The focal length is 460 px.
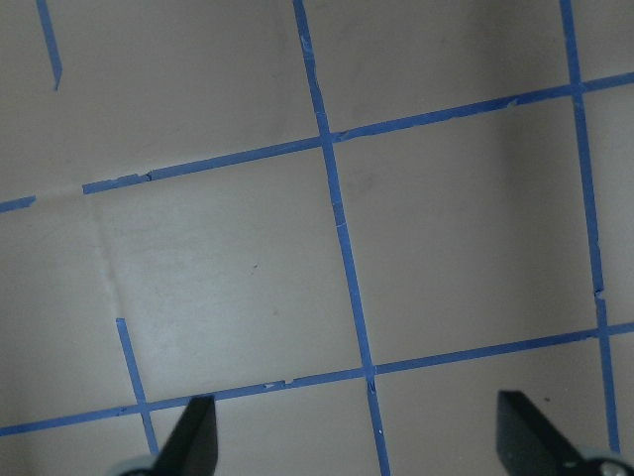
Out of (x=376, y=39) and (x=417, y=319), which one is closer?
(x=376, y=39)

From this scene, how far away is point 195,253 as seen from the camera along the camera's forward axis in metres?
0.47

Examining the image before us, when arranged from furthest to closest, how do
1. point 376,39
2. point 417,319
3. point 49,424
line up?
1. point 49,424
2. point 417,319
3. point 376,39

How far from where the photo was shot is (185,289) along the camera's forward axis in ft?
1.55

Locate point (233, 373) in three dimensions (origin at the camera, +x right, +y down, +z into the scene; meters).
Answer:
(-0.095, 0.146, 0.484)

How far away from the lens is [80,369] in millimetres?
492

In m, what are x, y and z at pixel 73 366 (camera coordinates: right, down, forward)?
(-0.268, 0.141, 0.491)

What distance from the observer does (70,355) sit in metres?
0.49

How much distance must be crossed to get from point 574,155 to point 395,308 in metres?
0.23

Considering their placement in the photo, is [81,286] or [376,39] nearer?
[376,39]

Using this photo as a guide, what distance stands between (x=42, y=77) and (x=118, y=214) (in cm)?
15.1

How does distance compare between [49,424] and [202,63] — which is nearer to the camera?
[202,63]

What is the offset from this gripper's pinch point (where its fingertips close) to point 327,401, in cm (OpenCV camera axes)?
(-0.6, 11.5, 32.4)

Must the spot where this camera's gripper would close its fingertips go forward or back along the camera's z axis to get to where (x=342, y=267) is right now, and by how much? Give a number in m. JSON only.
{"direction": "forward", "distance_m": 0.302}

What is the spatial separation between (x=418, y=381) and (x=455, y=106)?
0.911 feet

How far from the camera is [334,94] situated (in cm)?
43.6

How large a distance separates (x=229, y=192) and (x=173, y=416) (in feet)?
0.82

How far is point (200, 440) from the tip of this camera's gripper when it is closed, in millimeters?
55

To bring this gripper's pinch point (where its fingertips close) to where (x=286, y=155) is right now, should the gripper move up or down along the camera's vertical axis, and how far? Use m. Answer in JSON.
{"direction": "up", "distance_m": 0.138}

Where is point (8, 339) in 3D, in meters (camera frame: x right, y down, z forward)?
(-0.339, 0.113, 0.491)

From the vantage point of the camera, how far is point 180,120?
44.7cm

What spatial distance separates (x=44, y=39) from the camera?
17.39 inches

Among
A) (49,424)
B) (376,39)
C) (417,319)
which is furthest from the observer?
(49,424)

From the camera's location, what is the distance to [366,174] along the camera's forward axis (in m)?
0.45

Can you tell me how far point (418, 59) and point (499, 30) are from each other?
0.08 metres

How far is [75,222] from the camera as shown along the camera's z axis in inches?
18.41

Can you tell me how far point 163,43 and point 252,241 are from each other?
0.681 ft
